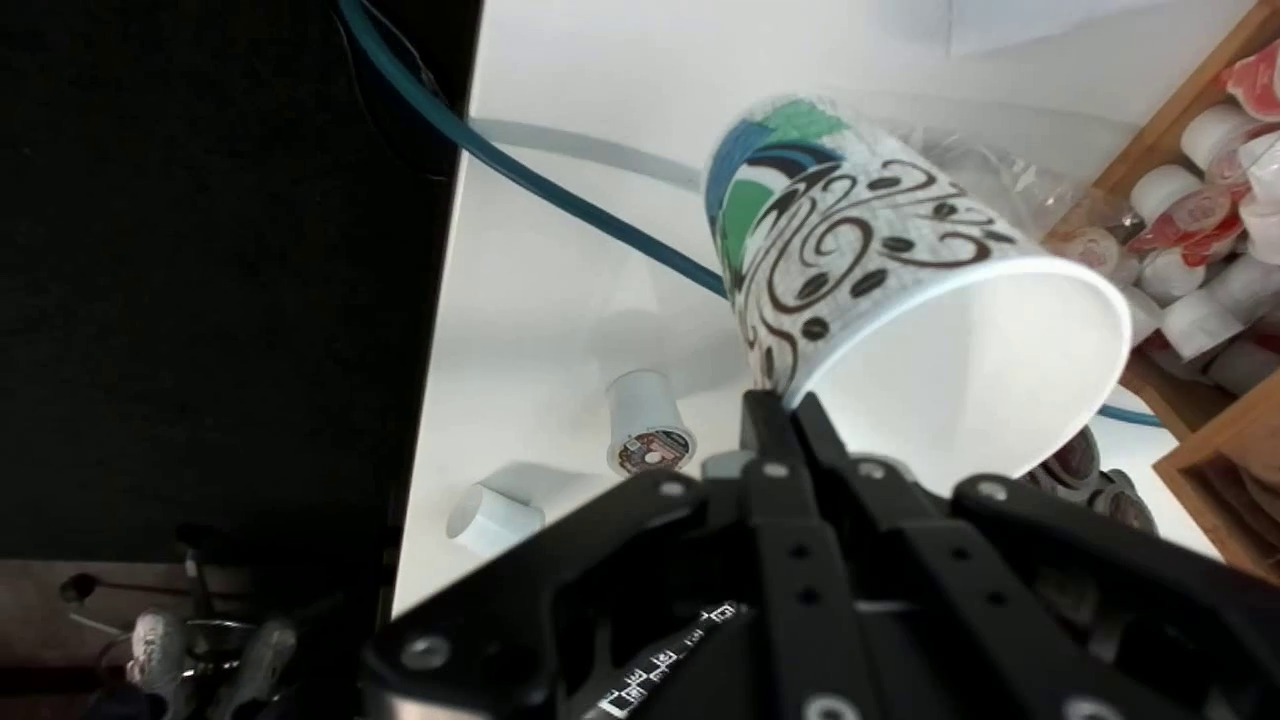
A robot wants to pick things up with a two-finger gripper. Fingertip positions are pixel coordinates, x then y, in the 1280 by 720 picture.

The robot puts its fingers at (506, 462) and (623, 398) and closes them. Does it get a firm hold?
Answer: No

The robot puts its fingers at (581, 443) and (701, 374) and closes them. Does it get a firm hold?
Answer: Yes

